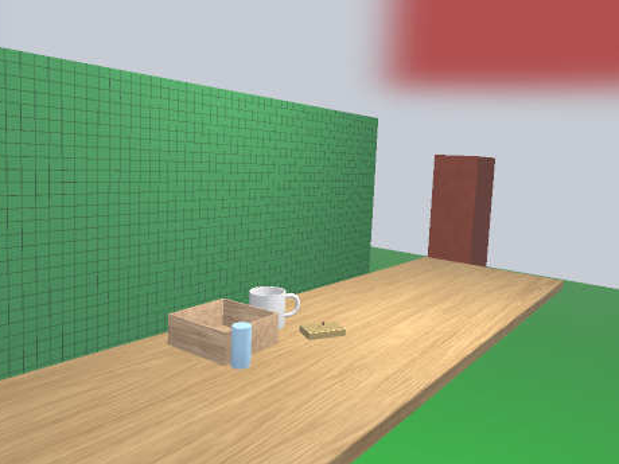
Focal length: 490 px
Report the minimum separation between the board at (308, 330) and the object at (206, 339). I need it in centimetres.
6.6 cm
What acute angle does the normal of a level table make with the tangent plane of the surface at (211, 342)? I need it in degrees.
0 deg
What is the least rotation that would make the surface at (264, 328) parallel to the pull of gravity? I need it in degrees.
0 deg
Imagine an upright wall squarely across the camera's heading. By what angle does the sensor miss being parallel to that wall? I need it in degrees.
9 deg
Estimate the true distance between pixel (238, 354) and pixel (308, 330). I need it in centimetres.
20.6 cm
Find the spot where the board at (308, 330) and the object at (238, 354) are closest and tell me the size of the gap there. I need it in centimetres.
16.0 cm
